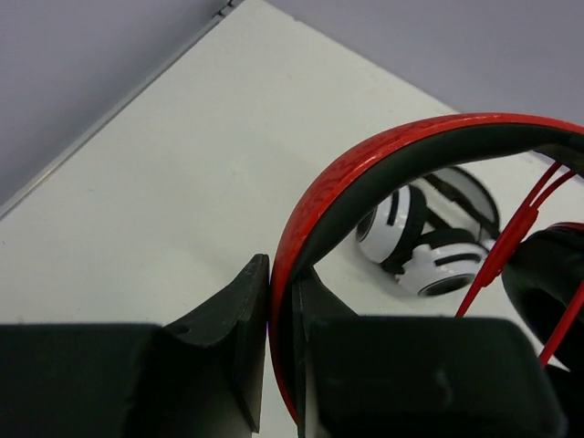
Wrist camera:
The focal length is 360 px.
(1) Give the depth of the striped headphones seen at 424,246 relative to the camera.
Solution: Relative to the camera, the striped headphones seen at 424,246 sits at a depth of 0.361 meters.
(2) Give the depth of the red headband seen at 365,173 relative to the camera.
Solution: Relative to the camera, the red headband seen at 365,173 sits at a depth of 0.109 meters.
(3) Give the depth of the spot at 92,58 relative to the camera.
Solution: Relative to the camera, the spot at 92,58 sits at a depth of 0.439 meters.
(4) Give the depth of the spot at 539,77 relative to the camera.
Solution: Relative to the camera, the spot at 539,77 sits at a depth of 0.471 meters.
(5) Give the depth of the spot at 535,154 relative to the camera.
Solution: Relative to the camera, the spot at 535,154 sits at a depth of 0.561 meters.
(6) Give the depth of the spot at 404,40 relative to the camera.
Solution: Relative to the camera, the spot at 404,40 sits at a depth of 0.529 meters.
